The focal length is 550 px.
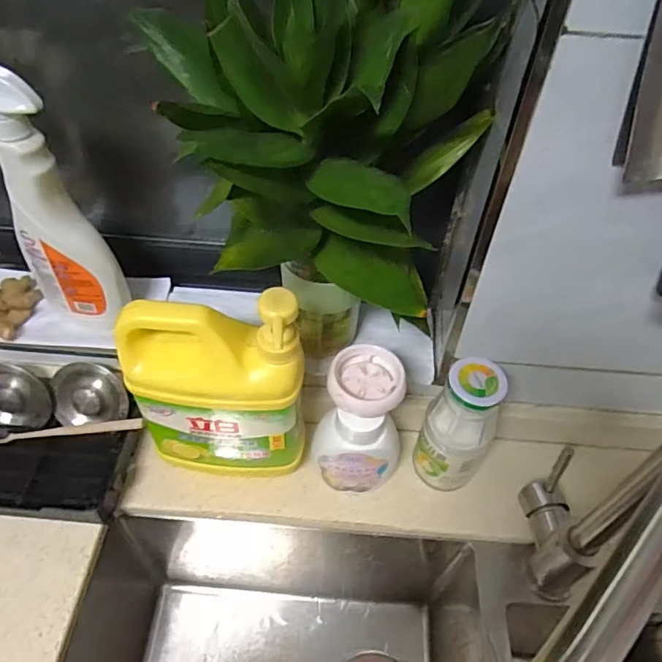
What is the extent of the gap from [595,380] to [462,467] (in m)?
0.172

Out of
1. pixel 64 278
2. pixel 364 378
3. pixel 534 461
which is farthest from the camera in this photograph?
pixel 534 461

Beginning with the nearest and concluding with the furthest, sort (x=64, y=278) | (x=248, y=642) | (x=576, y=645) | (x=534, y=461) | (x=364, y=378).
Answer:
1. (x=576, y=645)
2. (x=364, y=378)
3. (x=64, y=278)
4. (x=534, y=461)
5. (x=248, y=642)

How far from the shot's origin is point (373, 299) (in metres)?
0.402

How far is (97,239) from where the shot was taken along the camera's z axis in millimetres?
515

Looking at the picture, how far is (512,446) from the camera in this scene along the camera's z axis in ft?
1.969

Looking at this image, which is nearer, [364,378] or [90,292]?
[364,378]

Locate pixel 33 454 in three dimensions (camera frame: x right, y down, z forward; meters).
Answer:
(-0.310, 0.128, 0.568)

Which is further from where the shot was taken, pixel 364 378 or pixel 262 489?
pixel 262 489

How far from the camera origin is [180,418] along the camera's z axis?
471 millimetres

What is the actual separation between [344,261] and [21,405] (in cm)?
38.8

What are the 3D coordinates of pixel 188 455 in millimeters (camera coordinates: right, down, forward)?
(-136, 119, 520)

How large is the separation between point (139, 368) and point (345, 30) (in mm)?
287

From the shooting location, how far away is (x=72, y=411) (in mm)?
576

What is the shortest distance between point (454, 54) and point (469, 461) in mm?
345

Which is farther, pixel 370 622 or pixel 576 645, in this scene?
pixel 370 622

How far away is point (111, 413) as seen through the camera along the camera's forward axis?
578 millimetres

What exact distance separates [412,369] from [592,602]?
1.183ft

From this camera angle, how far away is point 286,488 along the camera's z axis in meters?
0.570

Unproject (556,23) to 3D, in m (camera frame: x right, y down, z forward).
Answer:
(0.123, -0.168, 0.298)

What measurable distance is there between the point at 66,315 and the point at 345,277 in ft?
1.100

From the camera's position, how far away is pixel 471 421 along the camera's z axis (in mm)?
504

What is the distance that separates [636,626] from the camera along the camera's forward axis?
0.214 meters
